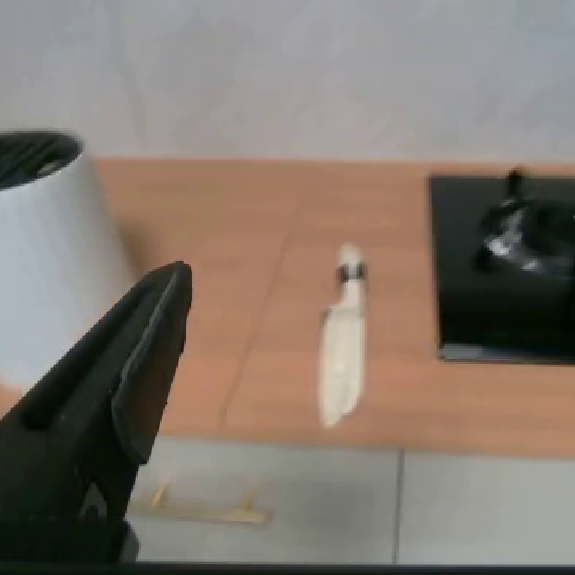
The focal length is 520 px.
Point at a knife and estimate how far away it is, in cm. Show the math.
Location: (345, 337)
Opposite edges: (321, 334), (366, 336)
Size in pixels = √((366 - 321)² + (336 - 334)²) = 45 px
Actual size ≈ 4.3 cm
Depth = focal length × actual size / size in pixels = 520 × 4.3 / 45 = 49.7 cm
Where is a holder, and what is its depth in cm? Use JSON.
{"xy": [12, 249], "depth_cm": 40.8}
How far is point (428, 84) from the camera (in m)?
0.83
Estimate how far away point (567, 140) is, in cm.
87.7
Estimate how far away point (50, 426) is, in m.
0.07
